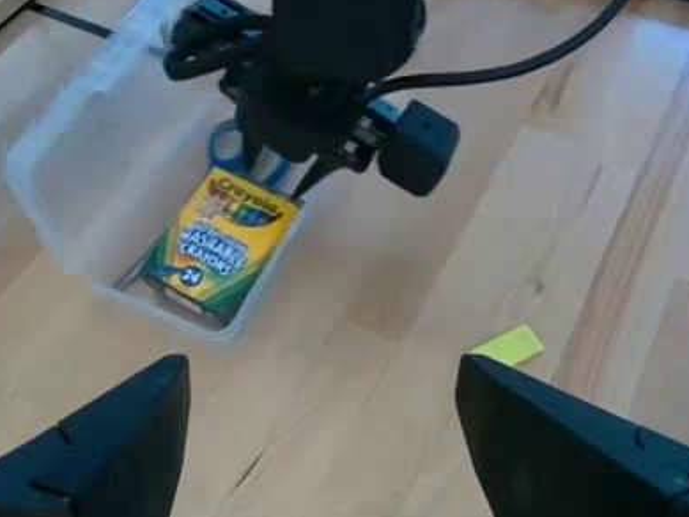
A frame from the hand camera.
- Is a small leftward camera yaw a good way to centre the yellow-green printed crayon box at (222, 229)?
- Yes
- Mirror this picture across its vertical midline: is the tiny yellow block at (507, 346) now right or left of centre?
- Left
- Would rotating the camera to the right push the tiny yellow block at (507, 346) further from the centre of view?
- No
